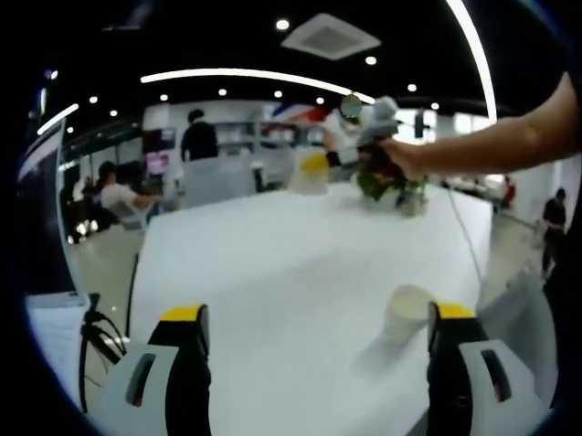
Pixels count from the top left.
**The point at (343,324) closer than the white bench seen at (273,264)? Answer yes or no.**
Yes

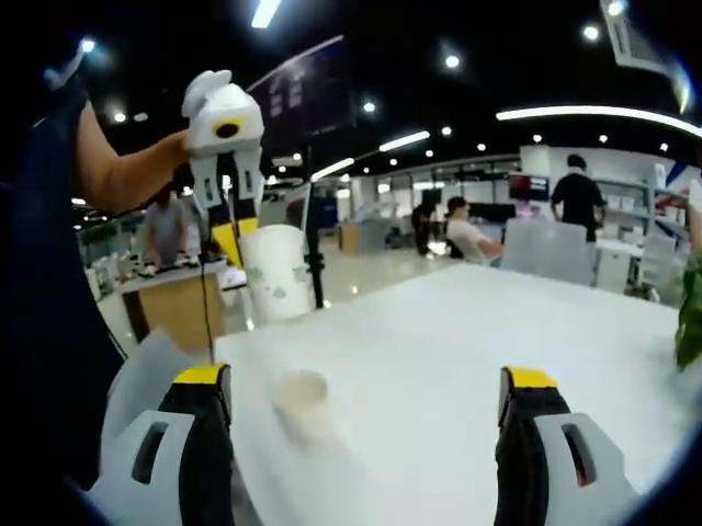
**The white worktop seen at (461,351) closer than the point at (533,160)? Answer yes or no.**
Yes

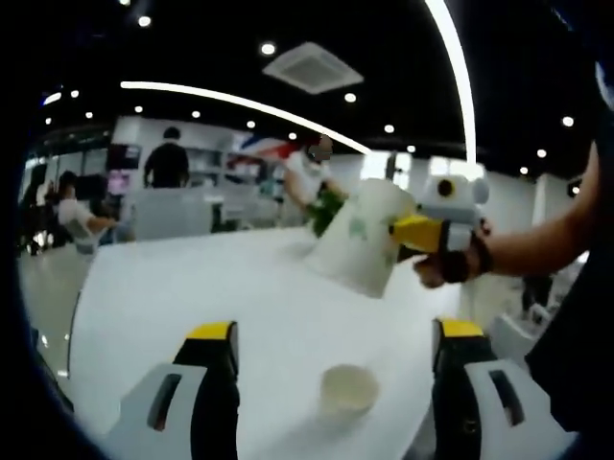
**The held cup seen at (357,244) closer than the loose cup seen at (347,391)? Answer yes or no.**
Yes

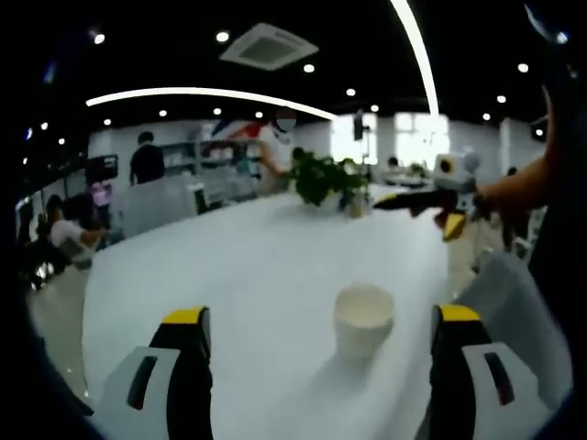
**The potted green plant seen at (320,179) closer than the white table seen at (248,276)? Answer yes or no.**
No

